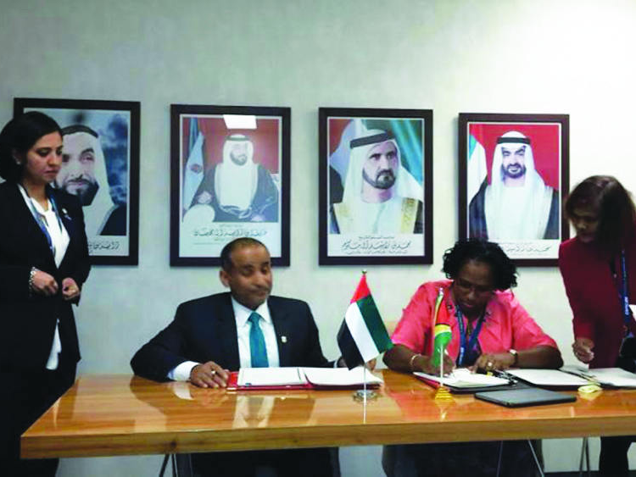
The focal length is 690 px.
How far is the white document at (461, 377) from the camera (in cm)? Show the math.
Endpoints: (419, 379), (509, 379)
Physical size ≈ 27.9 cm
Size in pixels = 509 − 419 = 90 px
Distance from the camera = focal length × physical size ÷ size in pixels = 690 × 27.9 ÷ 90 = 213.9 cm
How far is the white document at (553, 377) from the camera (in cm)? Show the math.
Endpoints: (512, 376), (586, 379)
Physical size ≈ 23.5 cm
Size in pixels = √((586 − 512)² + (379 − 376)²) = 74 px
Distance from the camera = focal length × physical size ÷ size in pixels = 690 × 23.5 ÷ 74 = 219.1 cm
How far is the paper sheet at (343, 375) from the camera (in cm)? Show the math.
Endpoints: (305, 376), (379, 377)
Physical size ≈ 22.8 cm
Size in pixels = √((379 − 305)² + (377 − 376)²) = 74 px
Distance from the camera = focal length × physical size ÷ size in pixels = 690 × 22.8 ÷ 74 = 212.6 cm
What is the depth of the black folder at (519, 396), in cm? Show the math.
Endpoints: (480, 400), (573, 393)
Physical size ≈ 25.5 cm
Size in pixels = √((573 − 480)² + (400 − 393)²) = 93 px
Distance from the camera = focal length × physical size ÷ size in pixels = 690 × 25.5 ÷ 93 = 189.2 cm
